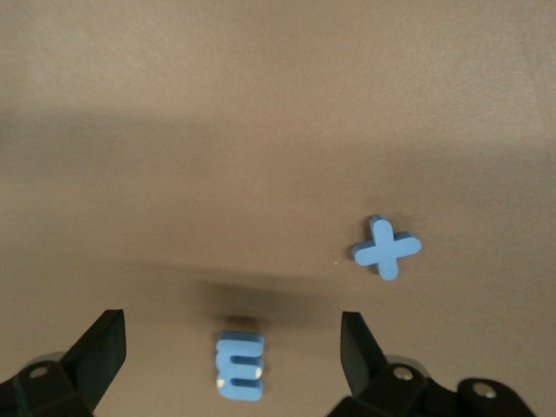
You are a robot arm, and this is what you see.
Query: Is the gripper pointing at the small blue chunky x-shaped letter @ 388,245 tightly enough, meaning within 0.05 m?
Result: no
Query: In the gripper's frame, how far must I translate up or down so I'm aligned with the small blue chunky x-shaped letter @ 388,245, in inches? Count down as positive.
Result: -1.5
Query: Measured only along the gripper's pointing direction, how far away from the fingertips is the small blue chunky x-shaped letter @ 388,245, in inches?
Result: 0.3
